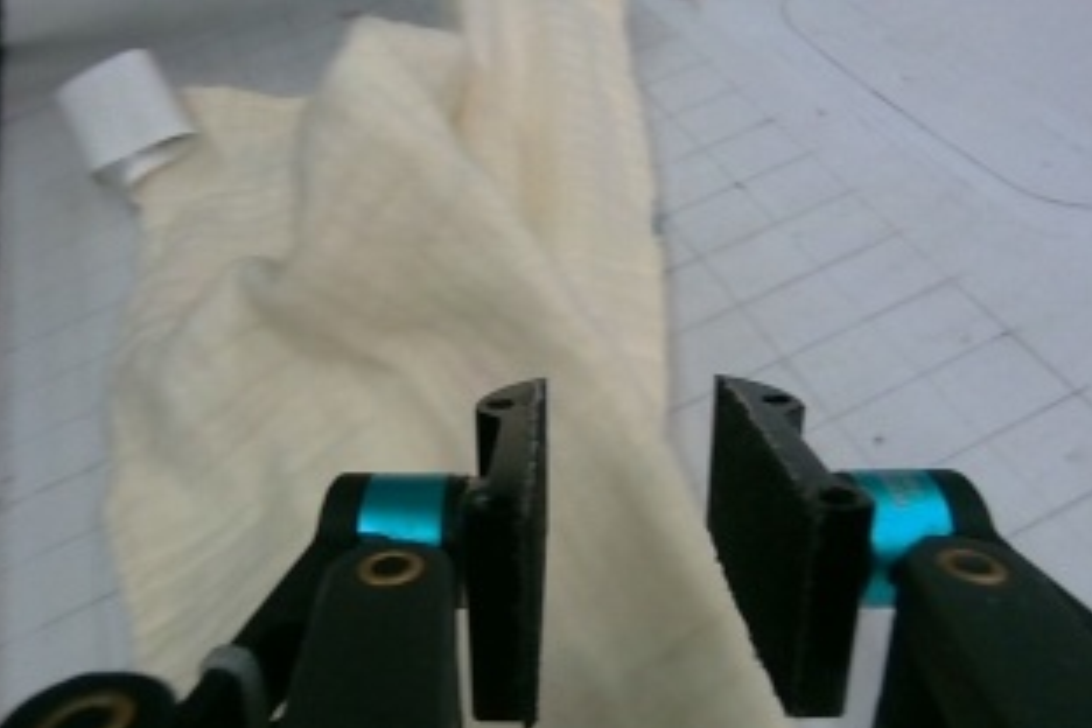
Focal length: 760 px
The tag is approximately 4 cm in width.
